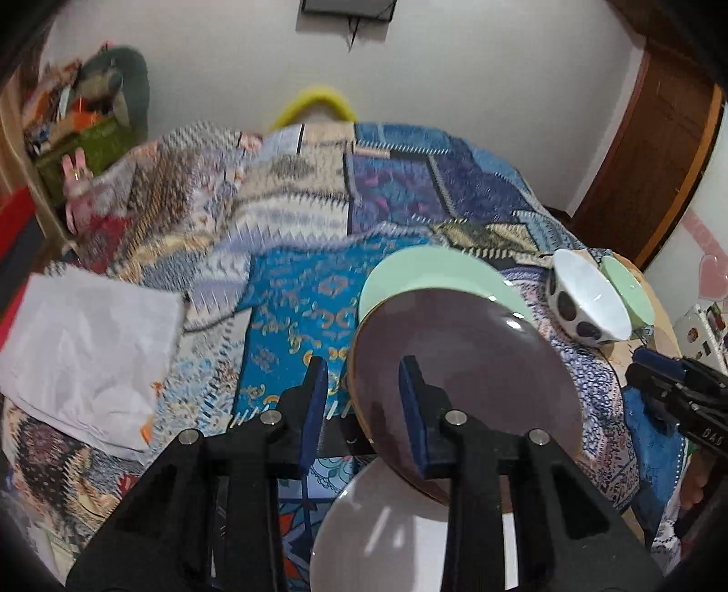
How far back from the lens is the mint green plate? Answer in a sentence. (Use "unknown" if it's out of view.)
It's roughly 27.7 cm from the lens.
Is there a patchwork quilt in this image?
Yep
Report the depth value at the white plate at <387, 524>. Tell me briefly. (Use "unknown" if it's out of view.)
Close to 12.5 cm.
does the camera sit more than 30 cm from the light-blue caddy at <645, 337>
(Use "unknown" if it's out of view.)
unknown
quick check: the point at <394, 458> or the point at <367, 257> closer to cam? Answer in a sentence.
The point at <394, 458> is closer to the camera.
For this image, determine the depth of the point at <472, 110>. Tell me briefly.
Roughly 123.8 cm.
Give a pixel on the purple plate, and its distance along the optical axis in centimeters. (Use "unknown" if it's out of view.)
<464, 364>, 19.8 cm
